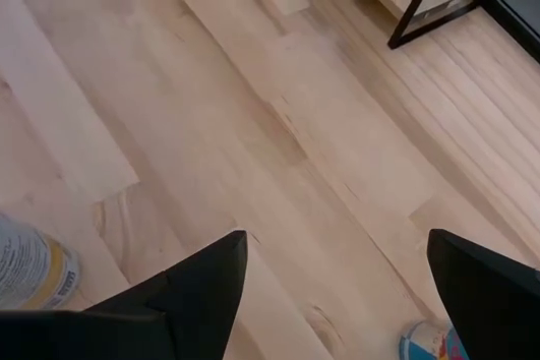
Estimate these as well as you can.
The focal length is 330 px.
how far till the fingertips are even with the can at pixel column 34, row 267 6.1 cm
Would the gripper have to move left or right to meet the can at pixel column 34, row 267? left
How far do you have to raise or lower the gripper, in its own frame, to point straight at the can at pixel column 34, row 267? 5.4 cm down
